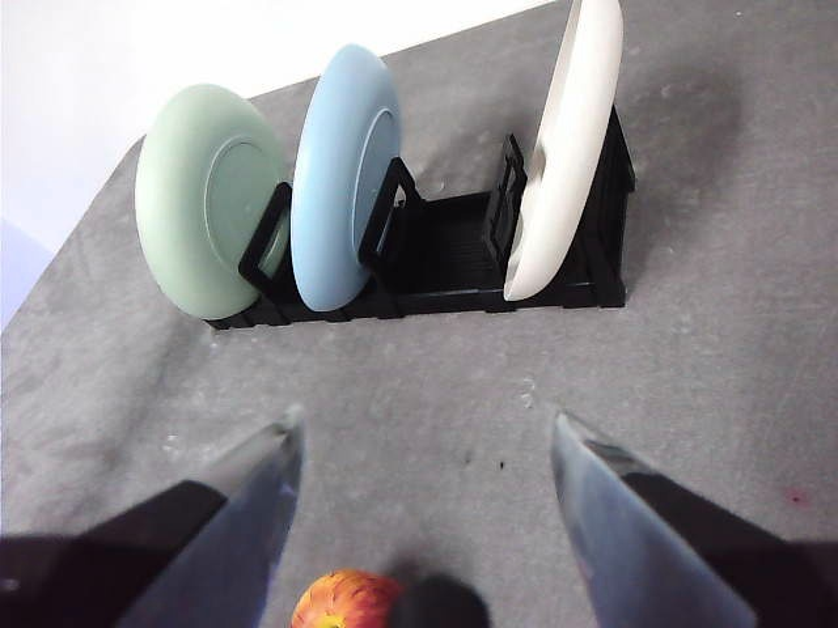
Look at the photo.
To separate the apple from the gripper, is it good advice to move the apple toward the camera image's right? no
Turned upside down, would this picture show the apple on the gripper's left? no
